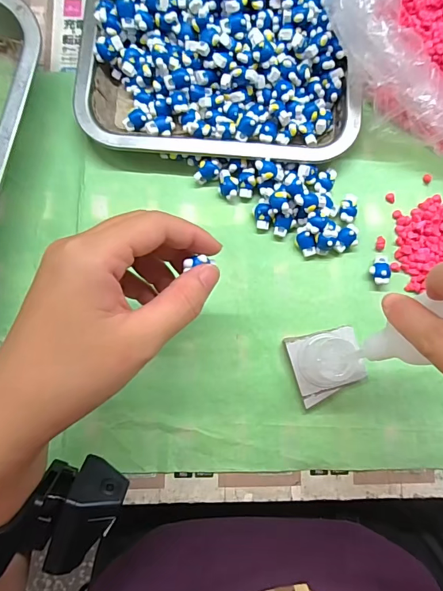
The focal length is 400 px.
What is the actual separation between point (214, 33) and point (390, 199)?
17.8cm

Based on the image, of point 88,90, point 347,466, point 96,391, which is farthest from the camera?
point 88,90

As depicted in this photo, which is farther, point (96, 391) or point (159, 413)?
point (159, 413)

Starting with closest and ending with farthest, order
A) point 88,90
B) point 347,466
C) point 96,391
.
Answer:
1. point 96,391
2. point 347,466
3. point 88,90

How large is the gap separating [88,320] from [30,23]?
240mm

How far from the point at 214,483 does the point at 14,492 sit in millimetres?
129

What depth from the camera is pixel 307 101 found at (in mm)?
301

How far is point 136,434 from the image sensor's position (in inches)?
11.13

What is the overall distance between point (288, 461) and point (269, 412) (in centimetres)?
3.6

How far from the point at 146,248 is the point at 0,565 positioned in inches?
7.03

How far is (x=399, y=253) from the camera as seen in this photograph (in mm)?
290

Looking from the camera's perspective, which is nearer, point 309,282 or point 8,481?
point 8,481

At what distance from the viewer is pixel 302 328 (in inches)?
11.37

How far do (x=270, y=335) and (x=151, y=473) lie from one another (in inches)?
5.02

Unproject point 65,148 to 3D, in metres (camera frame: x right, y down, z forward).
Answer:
(-0.117, -0.111, 0.316)

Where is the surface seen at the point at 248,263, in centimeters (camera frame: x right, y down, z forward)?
(2.2, -2.3, 29.9)

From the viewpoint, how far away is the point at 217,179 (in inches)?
12.04

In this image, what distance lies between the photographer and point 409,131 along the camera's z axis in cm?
29.3

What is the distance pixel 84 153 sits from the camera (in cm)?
31.5

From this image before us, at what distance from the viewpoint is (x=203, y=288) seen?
0.208 meters

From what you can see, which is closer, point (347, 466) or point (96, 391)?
point (96, 391)

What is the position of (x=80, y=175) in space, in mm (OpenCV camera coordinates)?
(-105, -90, 312)

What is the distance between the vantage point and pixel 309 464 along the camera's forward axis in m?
0.273
